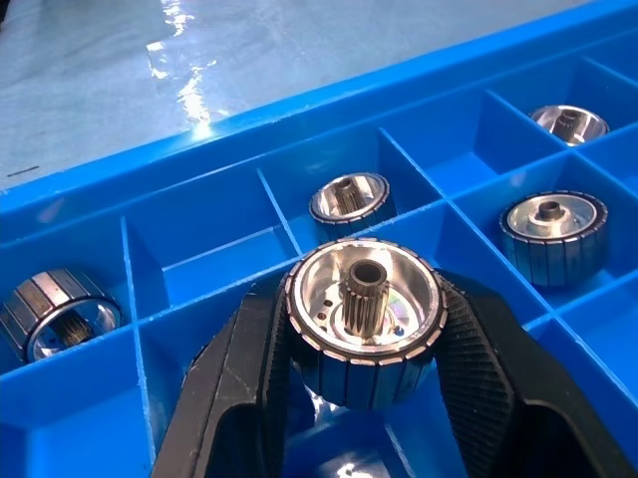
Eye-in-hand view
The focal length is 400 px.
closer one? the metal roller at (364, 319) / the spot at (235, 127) The metal roller at (364, 319)
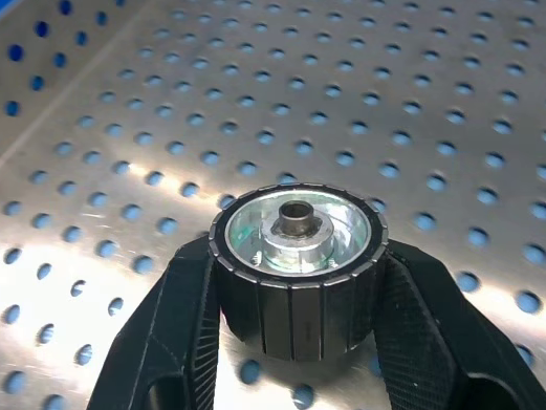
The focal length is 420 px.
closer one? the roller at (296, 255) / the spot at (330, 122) The roller at (296, 255)
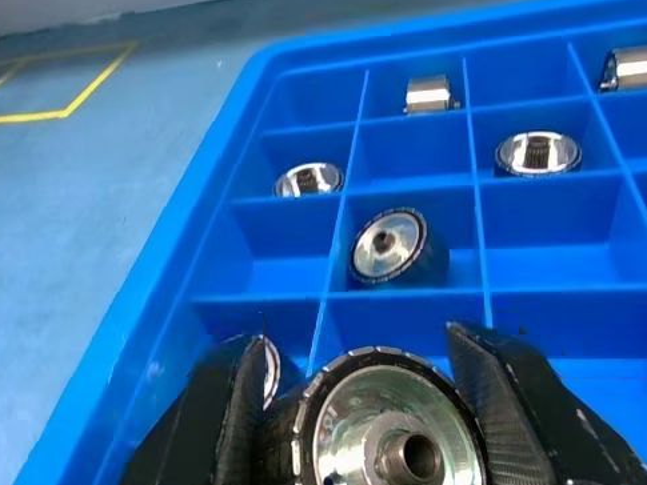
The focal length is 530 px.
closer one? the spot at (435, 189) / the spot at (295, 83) The spot at (435, 189)
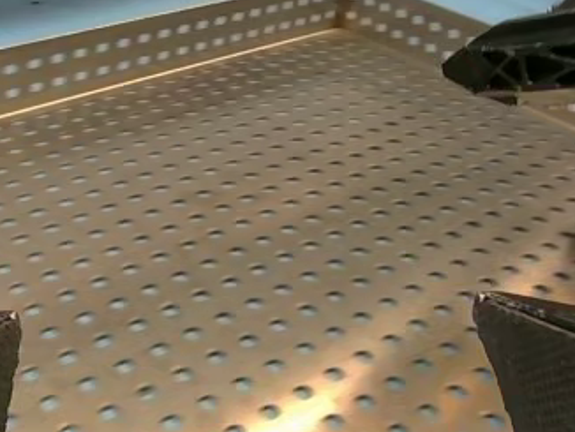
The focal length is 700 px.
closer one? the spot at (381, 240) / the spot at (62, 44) The spot at (381, 240)
